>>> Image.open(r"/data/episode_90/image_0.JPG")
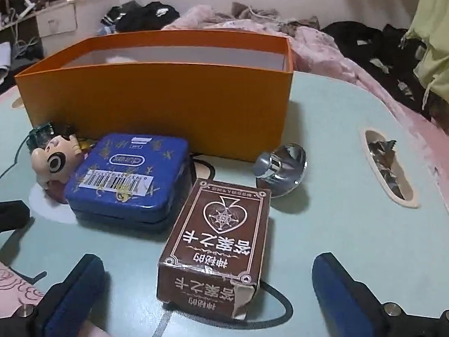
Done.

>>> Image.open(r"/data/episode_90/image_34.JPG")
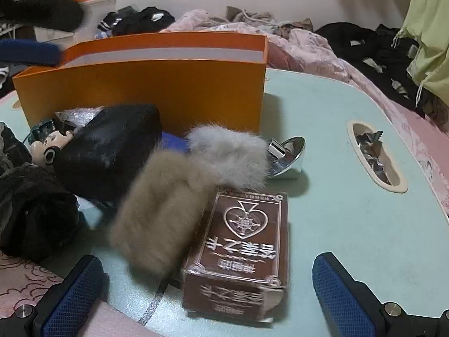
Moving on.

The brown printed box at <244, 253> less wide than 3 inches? Yep.
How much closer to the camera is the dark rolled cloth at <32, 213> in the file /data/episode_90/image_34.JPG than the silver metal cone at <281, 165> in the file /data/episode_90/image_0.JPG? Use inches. 1.8
